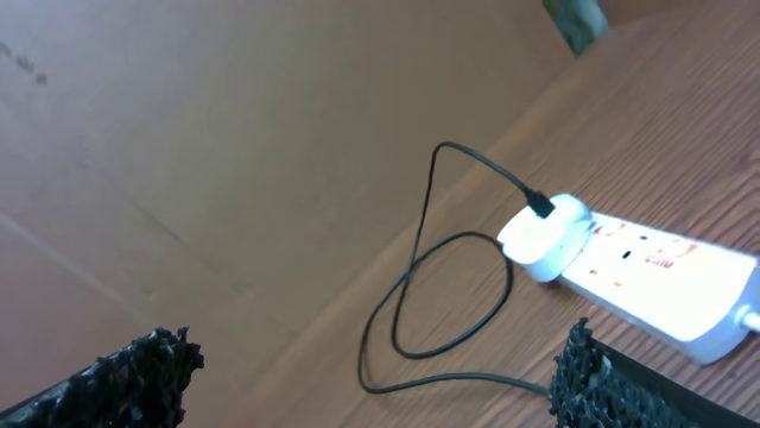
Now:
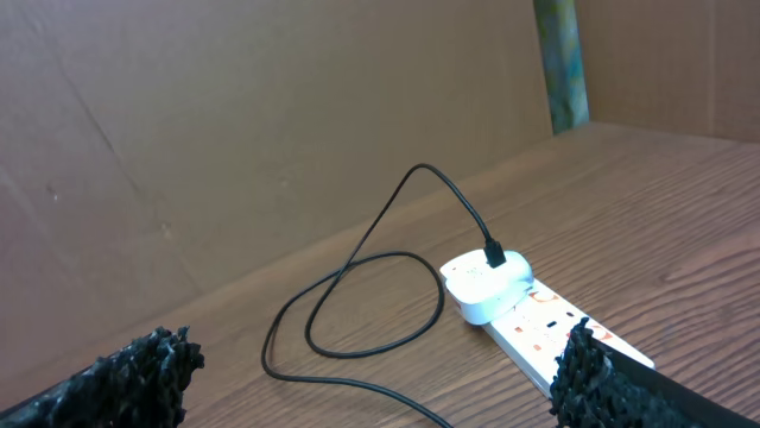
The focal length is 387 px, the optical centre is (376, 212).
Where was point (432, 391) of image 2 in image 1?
[528, 361]
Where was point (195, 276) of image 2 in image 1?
[284, 322]
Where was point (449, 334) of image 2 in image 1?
[527, 299]
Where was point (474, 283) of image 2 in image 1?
[530, 240]
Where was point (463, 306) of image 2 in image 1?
[527, 267]
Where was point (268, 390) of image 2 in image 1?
[376, 406]
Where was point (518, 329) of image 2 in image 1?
[592, 272]
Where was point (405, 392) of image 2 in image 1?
[501, 371]
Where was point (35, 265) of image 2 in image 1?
hidden
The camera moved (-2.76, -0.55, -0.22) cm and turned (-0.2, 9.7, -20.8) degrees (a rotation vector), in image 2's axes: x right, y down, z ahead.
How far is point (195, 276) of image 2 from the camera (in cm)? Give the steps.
In image 1: (284, 322)
Lens distortion: small
With the camera's turn undone = (284, 322) rotated by (0.2, -9.7, 20.8) degrees = (177, 273)
Disparity in x = 177 - 195 = -18 px
Pixels from centre = 177 - 376 = -199 px
Depth = (focal length · move right - pixels from centre · move ahead) / disparity = (387 · (-2.76) - (-199) · (-0.22)) / (-18) = (-1068.12 - 43.78) / (-18) = -1111.9 / (-18) = 61.8 cm
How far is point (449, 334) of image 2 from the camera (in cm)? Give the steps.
In image 1: (527, 299)
Lens distortion: small
With the camera's turn undone = (527, 299) rotated by (0.2, -9.7, 20.8) degrees = (419, 328)
Disparity in x = 419 - 449 = -30 px
Pixels from centre = 419 - 376 = 43 px
Depth = (focal length · move right - pixels from centre · move ahead) / disparity = (387 · (-2.76) - 43 · (-0.22)) / (-30) = (-1068.12 - (-9.46)) / (-30) = -1058.66 / (-30) = 35.3 cm
